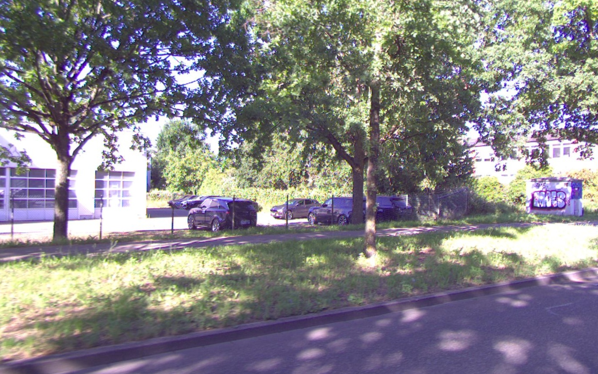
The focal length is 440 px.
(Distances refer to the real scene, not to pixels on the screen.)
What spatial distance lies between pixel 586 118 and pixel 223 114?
1575 centimetres

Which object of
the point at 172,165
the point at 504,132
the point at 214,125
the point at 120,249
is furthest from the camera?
the point at 172,165

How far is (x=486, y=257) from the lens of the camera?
30.4ft

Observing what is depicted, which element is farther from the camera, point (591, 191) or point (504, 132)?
point (591, 191)

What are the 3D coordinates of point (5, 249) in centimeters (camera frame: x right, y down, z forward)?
(-657, 134, 945)

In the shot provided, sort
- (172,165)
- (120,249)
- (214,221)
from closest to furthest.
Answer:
1. (120,249)
2. (214,221)
3. (172,165)

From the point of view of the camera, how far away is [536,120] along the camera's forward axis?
17659mm

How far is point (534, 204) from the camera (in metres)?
30.8

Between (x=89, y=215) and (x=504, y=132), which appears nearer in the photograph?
(x=504, y=132)

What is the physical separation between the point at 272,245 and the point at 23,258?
5.04 meters

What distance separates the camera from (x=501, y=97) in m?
18.5

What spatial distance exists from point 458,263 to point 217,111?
9.00 m

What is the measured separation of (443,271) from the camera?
751cm

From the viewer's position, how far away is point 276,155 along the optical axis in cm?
4725

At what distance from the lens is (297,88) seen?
27.3 ft

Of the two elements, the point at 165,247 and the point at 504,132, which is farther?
the point at 504,132

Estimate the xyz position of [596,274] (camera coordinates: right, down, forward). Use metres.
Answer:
(5.62, 1.60, 8.52)

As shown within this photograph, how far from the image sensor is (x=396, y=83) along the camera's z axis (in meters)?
8.98

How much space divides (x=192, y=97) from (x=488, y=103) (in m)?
11.4

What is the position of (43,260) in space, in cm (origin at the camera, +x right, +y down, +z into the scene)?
(-476, 131, 793)

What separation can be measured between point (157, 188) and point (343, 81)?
5494cm

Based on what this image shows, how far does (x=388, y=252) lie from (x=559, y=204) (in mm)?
25008

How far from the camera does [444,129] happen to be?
1001 cm
